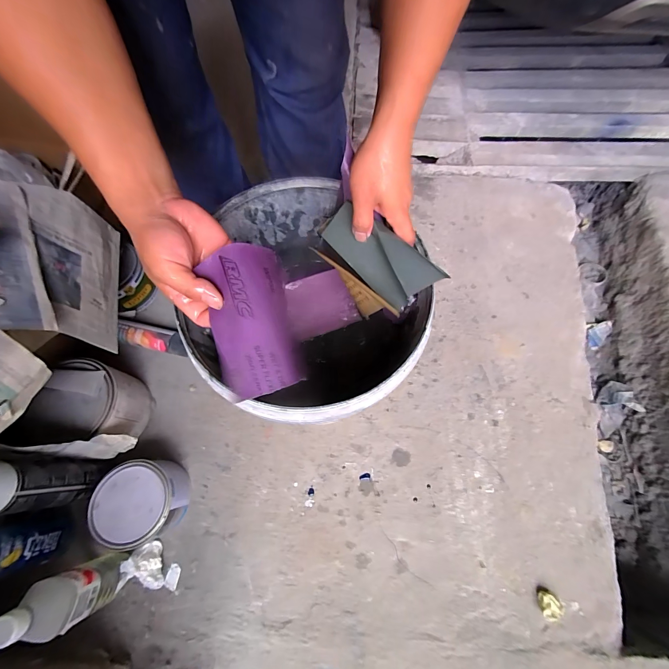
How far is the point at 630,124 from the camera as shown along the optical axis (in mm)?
999

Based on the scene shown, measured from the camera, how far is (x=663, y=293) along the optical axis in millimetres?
833

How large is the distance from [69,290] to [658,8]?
1220 millimetres

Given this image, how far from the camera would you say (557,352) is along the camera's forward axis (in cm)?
73.9

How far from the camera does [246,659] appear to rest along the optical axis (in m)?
0.526

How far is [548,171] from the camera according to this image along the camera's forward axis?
3.164 ft

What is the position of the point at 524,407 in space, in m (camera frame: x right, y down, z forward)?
(0.429, 0.165, 0.701)

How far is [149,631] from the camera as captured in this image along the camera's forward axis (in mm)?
534

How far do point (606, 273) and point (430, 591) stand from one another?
1059mm

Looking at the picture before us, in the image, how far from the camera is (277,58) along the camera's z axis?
1.480 feet

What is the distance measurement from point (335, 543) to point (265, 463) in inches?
7.83

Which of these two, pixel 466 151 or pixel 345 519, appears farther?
pixel 466 151

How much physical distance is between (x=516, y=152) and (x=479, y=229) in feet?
1.129

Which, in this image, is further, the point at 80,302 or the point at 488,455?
the point at 488,455

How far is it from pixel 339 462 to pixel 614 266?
3.484 feet

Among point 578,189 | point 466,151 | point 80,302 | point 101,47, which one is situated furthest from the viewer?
point 578,189

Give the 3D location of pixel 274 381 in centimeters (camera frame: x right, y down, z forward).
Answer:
(-5.3, 4.1, 27.4)

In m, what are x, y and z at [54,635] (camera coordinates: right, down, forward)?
(-0.356, 0.383, 0.394)

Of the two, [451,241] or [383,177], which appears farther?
[451,241]

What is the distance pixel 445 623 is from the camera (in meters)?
0.548

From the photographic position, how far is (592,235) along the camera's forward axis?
1.082 meters

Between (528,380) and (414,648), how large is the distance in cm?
56.6

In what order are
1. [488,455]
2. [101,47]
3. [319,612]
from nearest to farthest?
[101,47]
[319,612]
[488,455]
